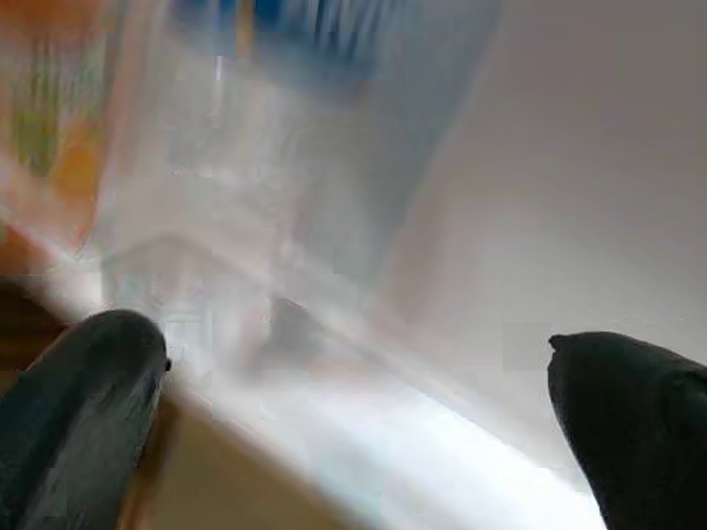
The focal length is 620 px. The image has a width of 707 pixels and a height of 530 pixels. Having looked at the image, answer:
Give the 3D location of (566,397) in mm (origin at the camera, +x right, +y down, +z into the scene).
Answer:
(33, 20, 95)

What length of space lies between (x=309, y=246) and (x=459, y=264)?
5.2 centimetres

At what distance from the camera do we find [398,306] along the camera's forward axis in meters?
0.22

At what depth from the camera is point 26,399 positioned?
0.07 meters

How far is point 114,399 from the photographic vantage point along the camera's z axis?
7.7 cm

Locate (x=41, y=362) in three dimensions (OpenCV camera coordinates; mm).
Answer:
(-38, 12, 72)

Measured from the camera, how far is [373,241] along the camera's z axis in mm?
220

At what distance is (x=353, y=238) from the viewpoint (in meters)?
0.22

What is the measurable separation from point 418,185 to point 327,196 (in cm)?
3.1

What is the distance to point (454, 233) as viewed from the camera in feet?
0.69

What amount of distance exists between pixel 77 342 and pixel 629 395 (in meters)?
0.07

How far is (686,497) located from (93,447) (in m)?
0.07

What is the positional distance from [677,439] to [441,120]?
0.15 m

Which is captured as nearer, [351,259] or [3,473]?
[3,473]

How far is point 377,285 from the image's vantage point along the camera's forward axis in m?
0.22

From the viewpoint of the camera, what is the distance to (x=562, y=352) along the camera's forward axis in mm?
100

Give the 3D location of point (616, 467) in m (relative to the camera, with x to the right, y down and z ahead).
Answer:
(0.037, 0.028, 0.087)

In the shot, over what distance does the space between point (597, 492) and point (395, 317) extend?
13.2 cm

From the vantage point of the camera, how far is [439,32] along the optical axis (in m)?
0.19
